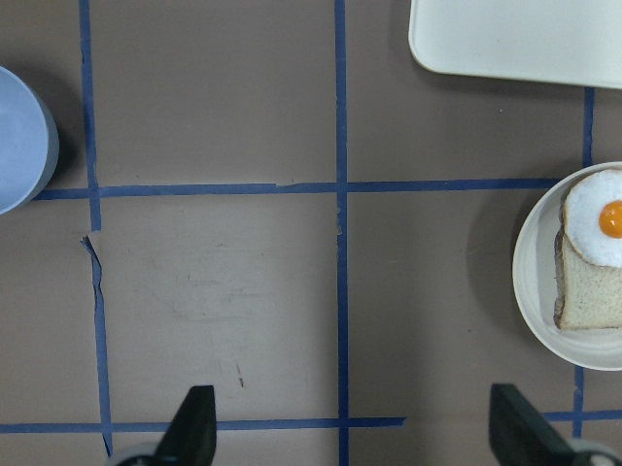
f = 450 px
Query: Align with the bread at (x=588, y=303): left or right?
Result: right
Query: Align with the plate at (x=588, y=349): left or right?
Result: right
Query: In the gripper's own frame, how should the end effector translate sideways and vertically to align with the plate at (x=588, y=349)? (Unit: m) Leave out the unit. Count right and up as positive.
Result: [0.260, -0.086]
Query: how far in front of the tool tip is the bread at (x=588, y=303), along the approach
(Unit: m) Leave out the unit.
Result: 0.268
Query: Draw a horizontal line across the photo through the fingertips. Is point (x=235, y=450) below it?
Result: yes
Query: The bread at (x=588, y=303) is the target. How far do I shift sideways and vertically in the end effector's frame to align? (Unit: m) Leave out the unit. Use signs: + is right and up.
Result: [0.252, -0.037]
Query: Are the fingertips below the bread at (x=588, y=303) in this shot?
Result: yes
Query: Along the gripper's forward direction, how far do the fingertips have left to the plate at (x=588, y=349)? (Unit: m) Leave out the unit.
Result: 0.276
